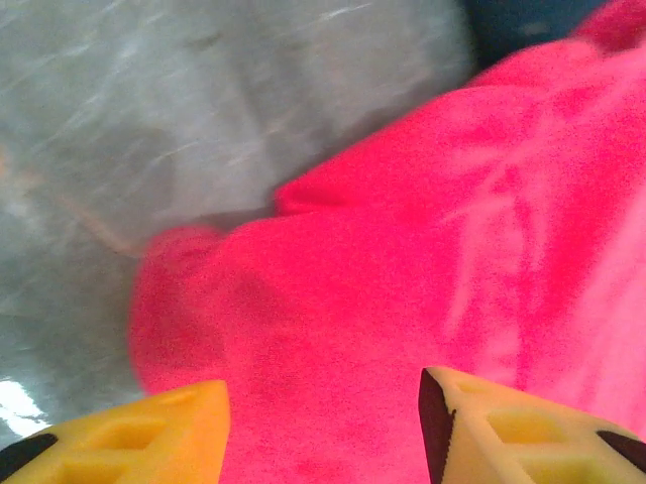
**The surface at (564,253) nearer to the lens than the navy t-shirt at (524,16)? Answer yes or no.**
no

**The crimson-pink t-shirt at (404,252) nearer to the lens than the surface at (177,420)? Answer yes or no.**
no

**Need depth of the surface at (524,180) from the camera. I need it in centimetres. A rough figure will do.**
15 cm

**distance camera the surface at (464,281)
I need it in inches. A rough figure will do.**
6 in

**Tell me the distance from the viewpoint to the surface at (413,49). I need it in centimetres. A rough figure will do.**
13 cm

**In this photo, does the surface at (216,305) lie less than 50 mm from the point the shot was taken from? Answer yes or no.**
no

